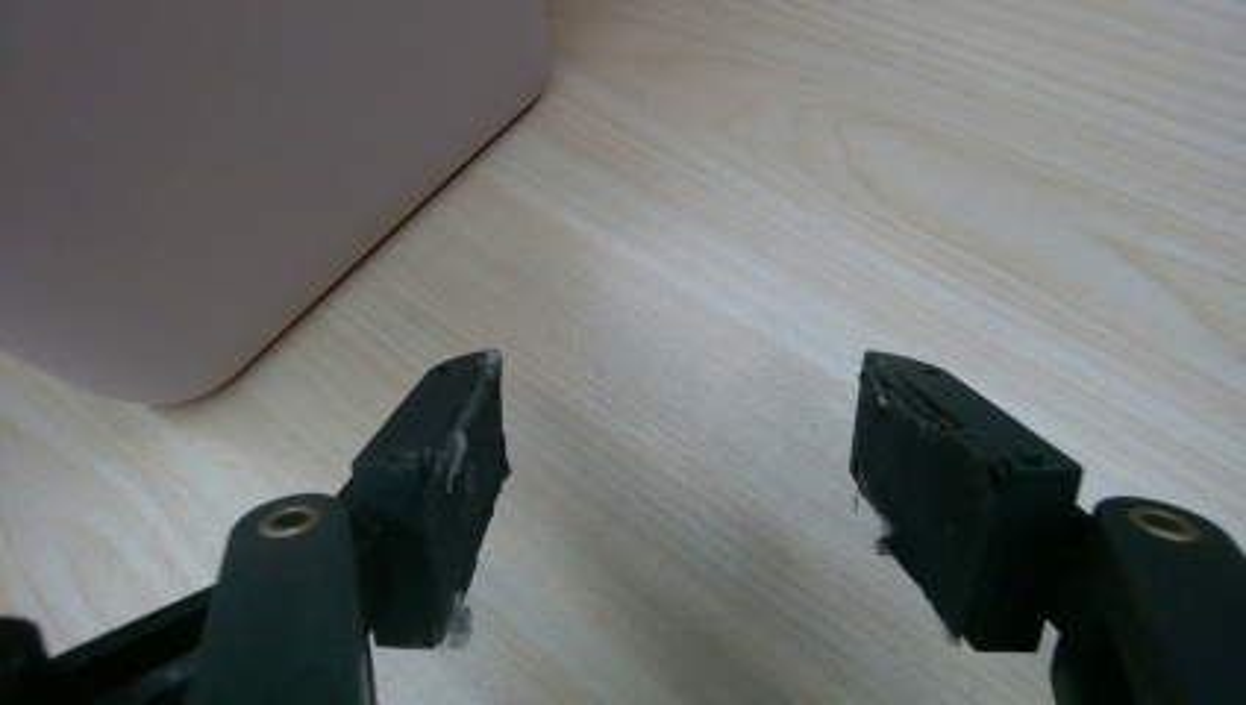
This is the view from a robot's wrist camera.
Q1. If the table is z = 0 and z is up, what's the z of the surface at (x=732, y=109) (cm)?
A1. 0.0

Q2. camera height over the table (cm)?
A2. 12.9

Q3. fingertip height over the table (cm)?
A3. 2.7

